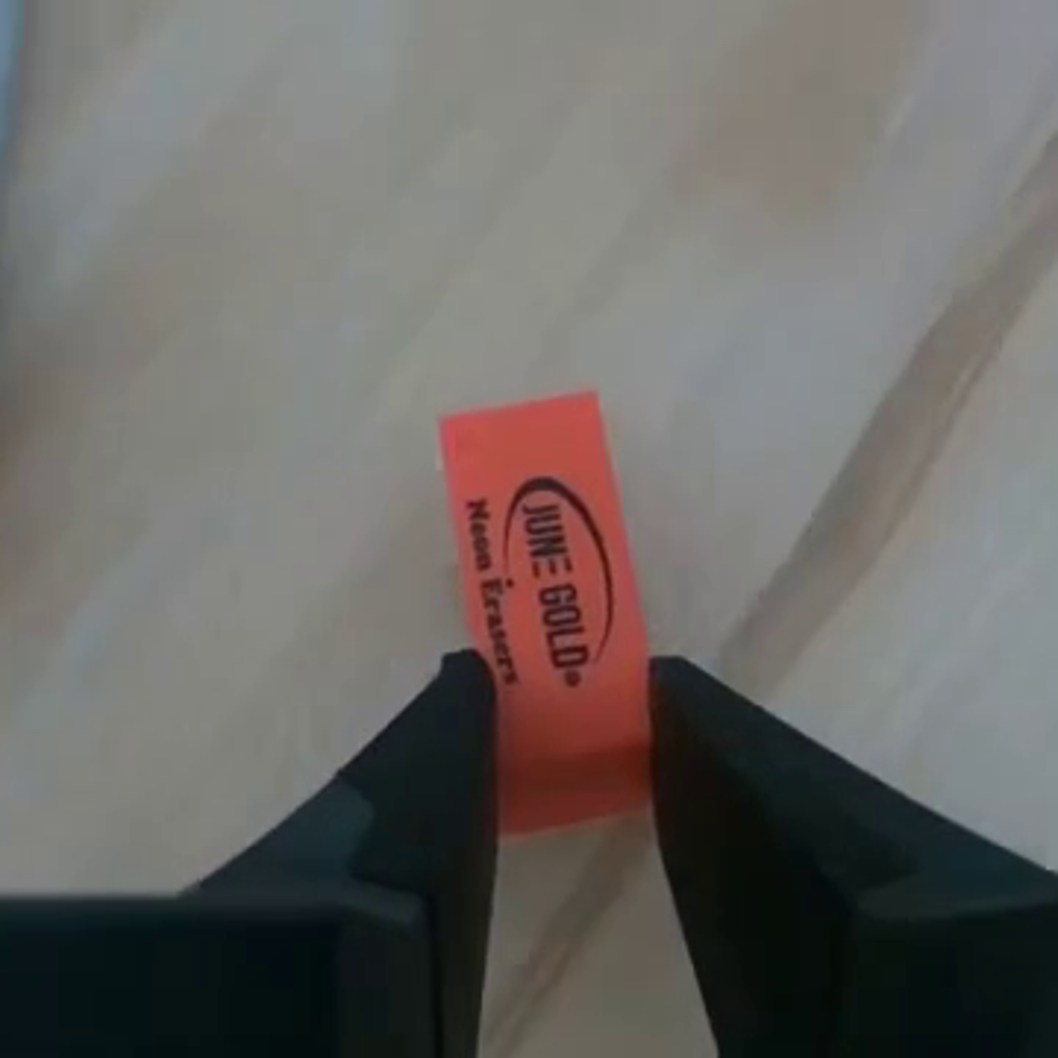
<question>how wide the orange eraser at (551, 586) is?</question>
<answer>19 millimeters</answer>
